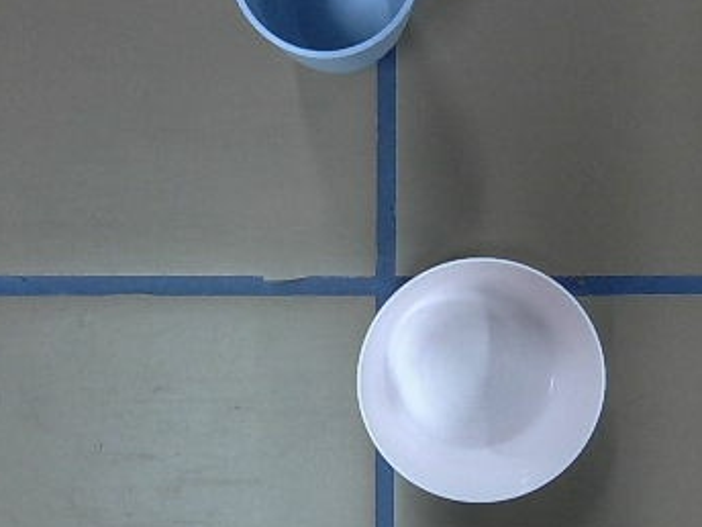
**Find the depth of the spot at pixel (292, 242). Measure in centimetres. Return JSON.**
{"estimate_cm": 49.1}

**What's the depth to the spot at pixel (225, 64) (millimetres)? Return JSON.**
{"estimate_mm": 484}

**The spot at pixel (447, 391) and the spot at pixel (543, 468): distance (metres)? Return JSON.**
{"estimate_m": 0.064}

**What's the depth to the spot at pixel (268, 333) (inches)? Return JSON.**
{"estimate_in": 19.5}

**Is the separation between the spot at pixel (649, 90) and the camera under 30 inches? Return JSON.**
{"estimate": true}

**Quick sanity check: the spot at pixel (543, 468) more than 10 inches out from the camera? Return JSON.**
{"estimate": true}

